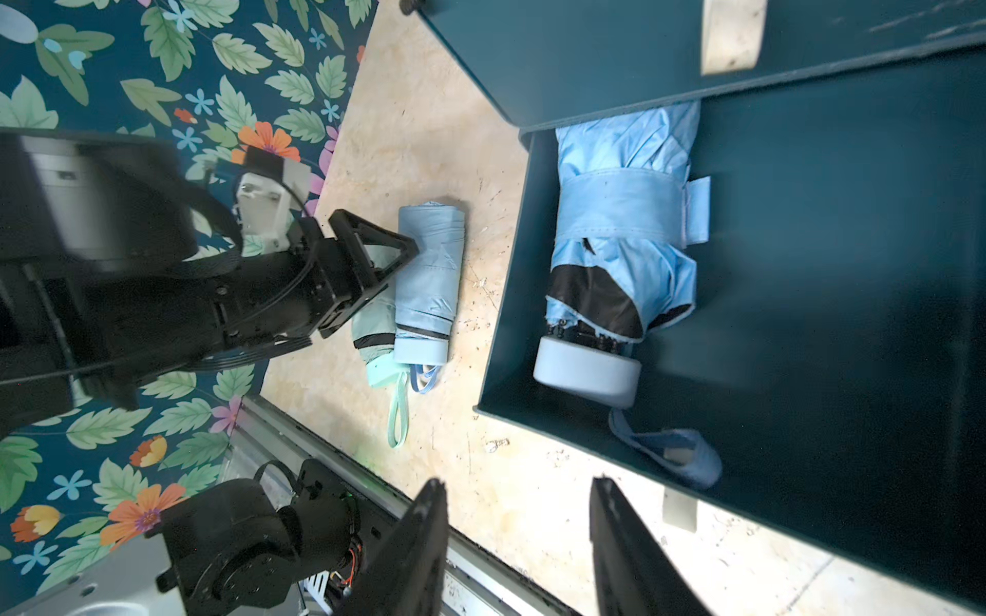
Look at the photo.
From the end effector fingertips to the open drawer located at <826, 241> it is 15.8cm.
